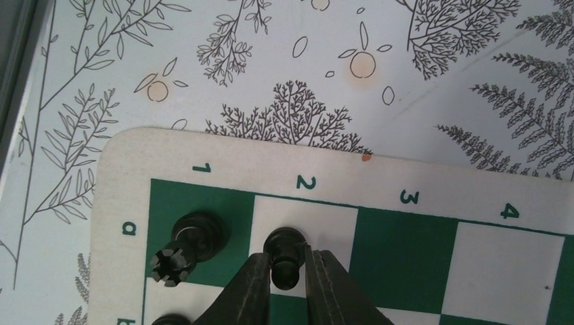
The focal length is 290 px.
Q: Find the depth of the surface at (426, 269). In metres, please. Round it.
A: Close to 0.11 m.
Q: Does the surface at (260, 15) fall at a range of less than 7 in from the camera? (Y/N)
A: Y
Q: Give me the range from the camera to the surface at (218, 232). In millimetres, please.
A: Looks like 103 mm.
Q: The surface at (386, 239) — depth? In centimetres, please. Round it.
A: Close to 11 cm.
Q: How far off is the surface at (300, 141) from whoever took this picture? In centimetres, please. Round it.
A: 10 cm or so.
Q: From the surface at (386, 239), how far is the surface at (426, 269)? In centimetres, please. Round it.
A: Roughly 2 cm.
